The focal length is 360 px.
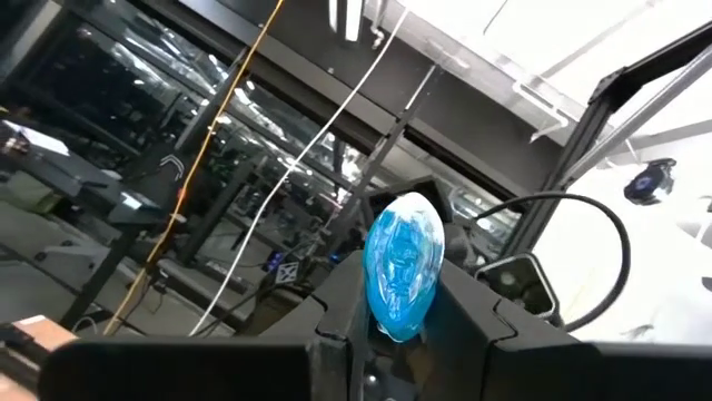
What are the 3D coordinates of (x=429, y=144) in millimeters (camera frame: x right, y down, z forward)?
(682, -578, 3486)

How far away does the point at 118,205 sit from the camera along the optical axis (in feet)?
6.551

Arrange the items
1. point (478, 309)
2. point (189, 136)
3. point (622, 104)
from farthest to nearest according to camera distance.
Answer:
point (189, 136) → point (622, 104) → point (478, 309)

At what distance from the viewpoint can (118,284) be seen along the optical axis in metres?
2.824

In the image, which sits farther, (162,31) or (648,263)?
(162,31)

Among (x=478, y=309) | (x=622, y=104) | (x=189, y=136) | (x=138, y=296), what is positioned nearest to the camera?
(x=478, y=309)

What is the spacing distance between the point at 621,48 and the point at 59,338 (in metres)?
3.247

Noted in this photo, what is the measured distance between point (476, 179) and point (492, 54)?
3.772 feet

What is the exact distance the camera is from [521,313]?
67 millimetres

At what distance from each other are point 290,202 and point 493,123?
2.110 meters

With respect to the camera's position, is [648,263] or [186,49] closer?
[648,263]

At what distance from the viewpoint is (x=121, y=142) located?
3485 millimetres

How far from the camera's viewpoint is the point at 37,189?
3.067m

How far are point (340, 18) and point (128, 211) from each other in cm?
222.0

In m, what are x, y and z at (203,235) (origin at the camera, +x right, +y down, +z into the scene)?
(-0.516, 0.104, 1.185)

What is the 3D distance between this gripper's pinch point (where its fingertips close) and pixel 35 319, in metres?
0.992

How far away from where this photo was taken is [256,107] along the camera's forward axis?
3.569 m

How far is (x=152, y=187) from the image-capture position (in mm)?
3073

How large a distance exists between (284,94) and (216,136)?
30.77 inches

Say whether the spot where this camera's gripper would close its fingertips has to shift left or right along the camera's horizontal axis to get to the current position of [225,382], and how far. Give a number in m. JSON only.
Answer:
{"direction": "left", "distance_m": 0.024}

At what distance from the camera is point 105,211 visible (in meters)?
1.820

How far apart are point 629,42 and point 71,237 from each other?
4.537 meters

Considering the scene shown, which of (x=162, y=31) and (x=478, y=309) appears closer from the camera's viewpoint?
(x=478, y=309)

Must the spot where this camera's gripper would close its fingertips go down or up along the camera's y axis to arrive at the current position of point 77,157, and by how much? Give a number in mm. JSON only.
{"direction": "up", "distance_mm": 335}

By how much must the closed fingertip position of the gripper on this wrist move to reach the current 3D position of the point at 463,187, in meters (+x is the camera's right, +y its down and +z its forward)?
(1.037, -0.184, 3.520)

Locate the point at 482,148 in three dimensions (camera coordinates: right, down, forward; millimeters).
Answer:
(1180, -532, 3455)

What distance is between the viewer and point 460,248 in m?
0.250
